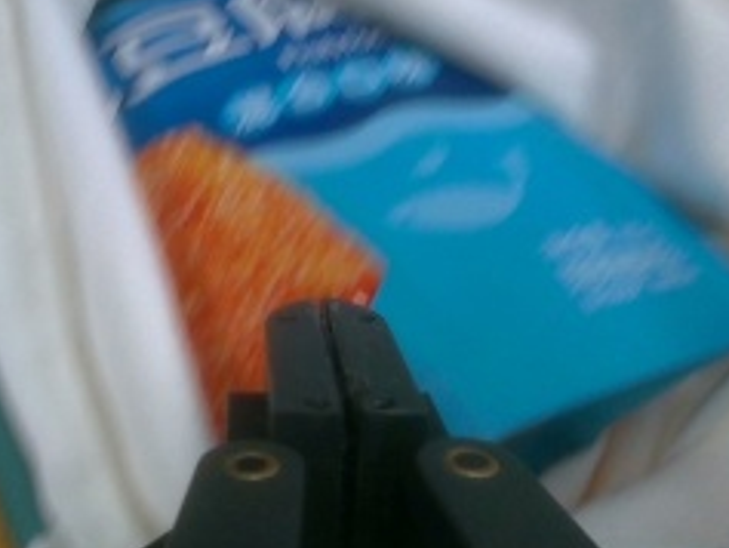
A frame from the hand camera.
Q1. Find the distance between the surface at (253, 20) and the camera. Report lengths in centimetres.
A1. 19.6cm.

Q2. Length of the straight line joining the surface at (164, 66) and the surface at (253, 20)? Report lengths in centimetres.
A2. 3.1cm.

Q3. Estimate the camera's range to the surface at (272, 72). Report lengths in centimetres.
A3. 18.0cm.

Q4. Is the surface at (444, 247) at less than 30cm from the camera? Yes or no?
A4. Yes.

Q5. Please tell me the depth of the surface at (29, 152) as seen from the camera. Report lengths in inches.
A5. 5.7in.

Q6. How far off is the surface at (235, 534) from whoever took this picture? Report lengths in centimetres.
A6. 5.8cm.

